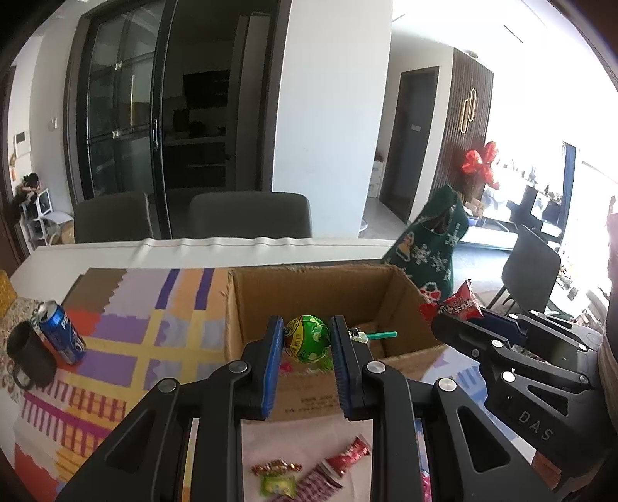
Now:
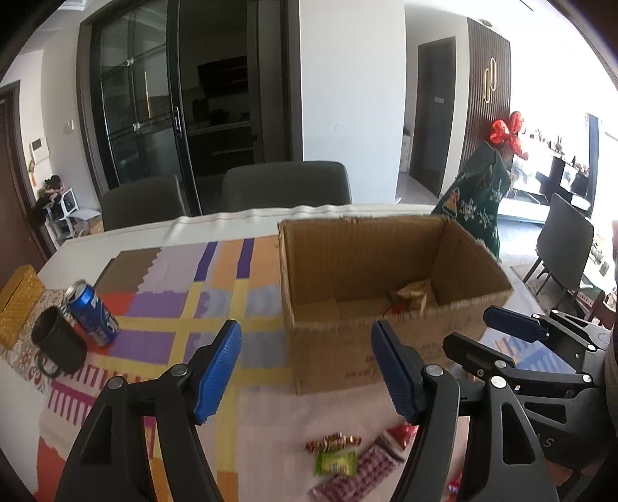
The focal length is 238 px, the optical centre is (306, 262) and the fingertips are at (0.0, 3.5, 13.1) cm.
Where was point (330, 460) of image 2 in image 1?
[273, 482]
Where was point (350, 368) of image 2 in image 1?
[289, 405]
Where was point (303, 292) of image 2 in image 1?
[253, 330]
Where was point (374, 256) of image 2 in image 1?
[319, 301]
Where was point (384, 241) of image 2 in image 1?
[329, 288]
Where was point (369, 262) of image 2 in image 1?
[315, 306]
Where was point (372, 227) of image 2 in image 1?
[317, 276]
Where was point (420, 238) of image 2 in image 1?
[366, 285]
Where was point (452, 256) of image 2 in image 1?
[397, 304]
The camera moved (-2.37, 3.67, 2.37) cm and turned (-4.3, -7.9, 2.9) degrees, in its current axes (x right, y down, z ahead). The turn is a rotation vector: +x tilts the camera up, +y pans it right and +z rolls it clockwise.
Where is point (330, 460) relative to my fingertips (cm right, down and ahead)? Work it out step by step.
In image 1: (273, 482)
Lens distortion: too large to triangulate
Depth ~ 18.0 cm
Right of the camera ~ 2.5 cm
Down from the camera ~ 20.2 cm
Offset = (right, down, depth) - fingertips = (2.5, 20.2, 18.0) - (0.0, 3.5, 13.1) = (2.5, 16.7, 4.9) cm
Between the fingers? no
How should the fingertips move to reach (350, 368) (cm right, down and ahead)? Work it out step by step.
In image 1: (289, 405)
Lens distortion: too large to triangulate
Depth ~ 21.0 cm
Right of the camera ~ 4.2 cm
Down from the camera ~ 10.2 cm
Offset = (right, down, depth) - fingertips = (4.2, 10.2, 21.0) - (0.0, 3.5, 13.1) = (4.2, 6.7, 7.9) cm
Between the fingers? no
